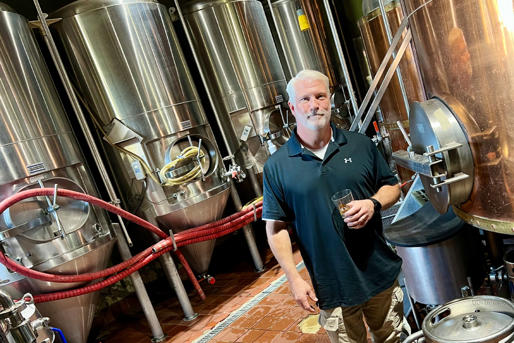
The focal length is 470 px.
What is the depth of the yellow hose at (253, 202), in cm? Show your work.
Opposite edges: (241, 208), (262, 197)
True size ~ 29.1 cm
Apparent size = sqrt((262 - 241)**2 + (208 - 197)**2) = 24 px
Depth = focal length * true size / apparent size = 470 * 29.1 / 24 = 569.9 cm
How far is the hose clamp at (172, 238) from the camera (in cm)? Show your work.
Opposite edges: (170, 229), (176, 250)
True size ~ 22.2 cm
Apparent size = sqrt((176 - 170)**2 + (250 - 229)**2) = 22 px
Depth = focal length * true size / apparent size = 470 * 22.2 / 22 = 474.3 cm
